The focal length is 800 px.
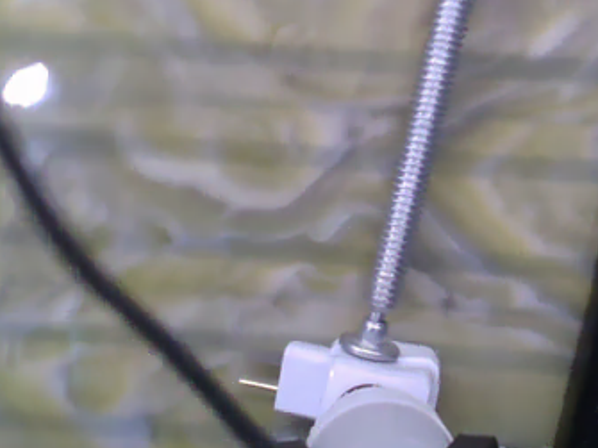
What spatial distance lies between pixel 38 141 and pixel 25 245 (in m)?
0.045

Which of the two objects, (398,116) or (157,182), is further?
(157,182)

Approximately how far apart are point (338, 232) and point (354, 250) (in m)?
0.010

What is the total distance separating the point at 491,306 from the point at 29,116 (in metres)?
0.210

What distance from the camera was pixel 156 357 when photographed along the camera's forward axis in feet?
1.168

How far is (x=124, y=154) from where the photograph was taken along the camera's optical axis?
0.352 meters

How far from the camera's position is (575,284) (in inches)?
12.54

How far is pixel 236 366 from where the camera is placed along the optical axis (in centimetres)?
34.9

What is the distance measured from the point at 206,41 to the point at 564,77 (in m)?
0.147

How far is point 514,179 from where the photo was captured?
32.0 centimetres

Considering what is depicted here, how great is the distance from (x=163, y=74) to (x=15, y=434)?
17.0cm

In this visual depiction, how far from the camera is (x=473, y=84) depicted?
32.0 cm

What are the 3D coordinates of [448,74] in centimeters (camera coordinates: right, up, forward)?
(5.7, 5.7, 30.4)

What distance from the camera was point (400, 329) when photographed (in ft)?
1.097

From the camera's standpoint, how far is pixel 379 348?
26.4 cm

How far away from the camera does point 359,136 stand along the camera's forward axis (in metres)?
0.331

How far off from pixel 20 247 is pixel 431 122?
0.185 m

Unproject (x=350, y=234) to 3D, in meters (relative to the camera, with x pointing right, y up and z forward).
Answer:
(0.021, -0.004, 0.335)

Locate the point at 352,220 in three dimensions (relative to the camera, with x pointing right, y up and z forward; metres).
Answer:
(0.022, 0.001, 0.334)

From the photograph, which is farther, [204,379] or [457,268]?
[204,379]

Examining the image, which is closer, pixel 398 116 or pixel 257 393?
pixel 398 116
